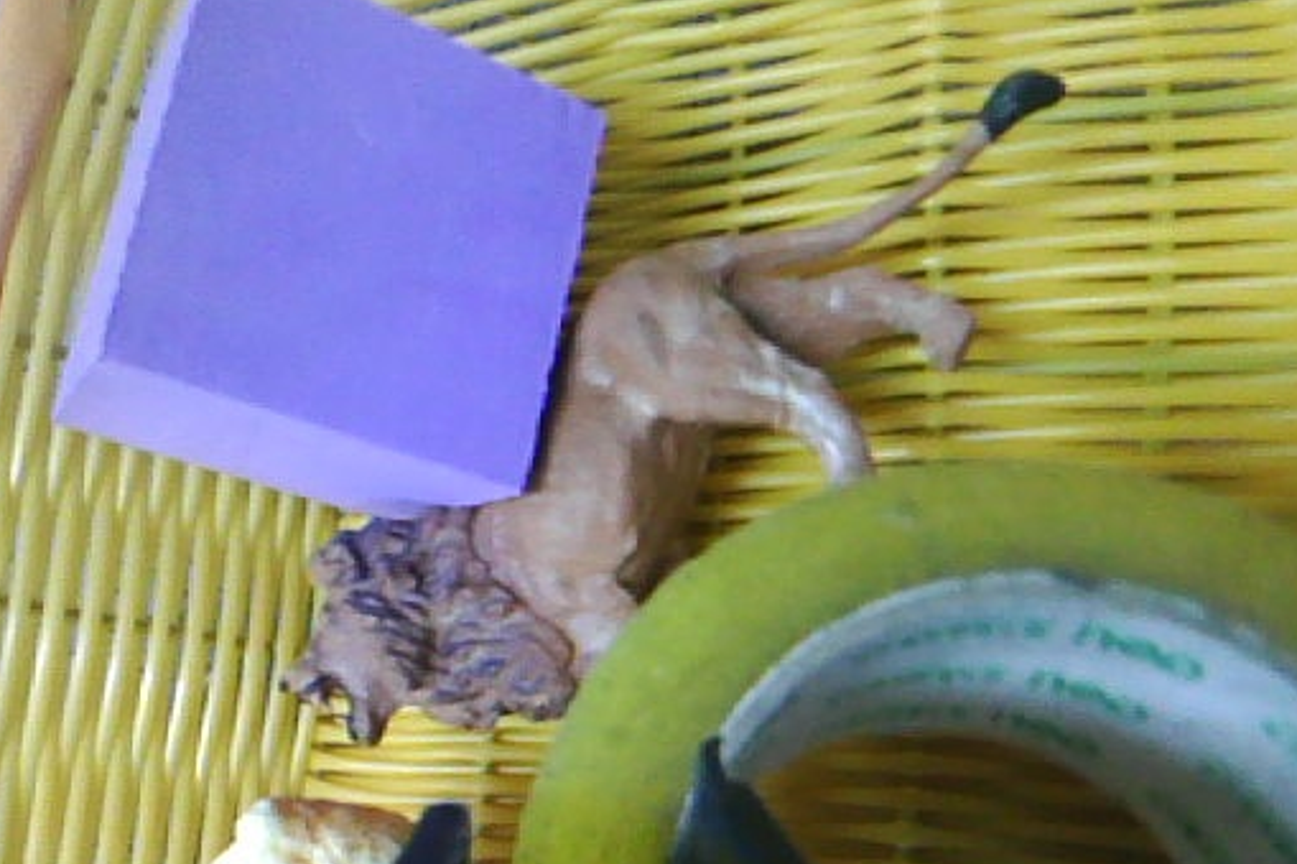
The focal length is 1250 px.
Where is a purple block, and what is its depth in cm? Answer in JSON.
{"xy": [335, 235], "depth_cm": 16.5}
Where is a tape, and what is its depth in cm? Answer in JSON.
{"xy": [602, 811], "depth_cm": 10.5}
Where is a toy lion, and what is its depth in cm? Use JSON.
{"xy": [602, 477], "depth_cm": 18.8}
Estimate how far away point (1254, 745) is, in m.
0.123
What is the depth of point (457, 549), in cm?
19.6
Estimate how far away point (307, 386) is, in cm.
16.4
